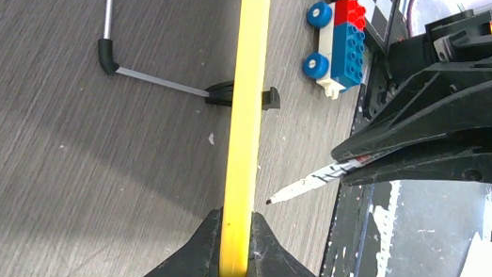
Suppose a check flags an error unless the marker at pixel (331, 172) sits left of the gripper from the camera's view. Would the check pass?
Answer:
No.
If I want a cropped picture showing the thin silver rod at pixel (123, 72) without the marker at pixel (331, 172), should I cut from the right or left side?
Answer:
Right.
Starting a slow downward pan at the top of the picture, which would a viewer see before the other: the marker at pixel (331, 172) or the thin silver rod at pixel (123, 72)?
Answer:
The thin silver rod.
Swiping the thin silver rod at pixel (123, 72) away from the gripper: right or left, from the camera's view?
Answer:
Left.
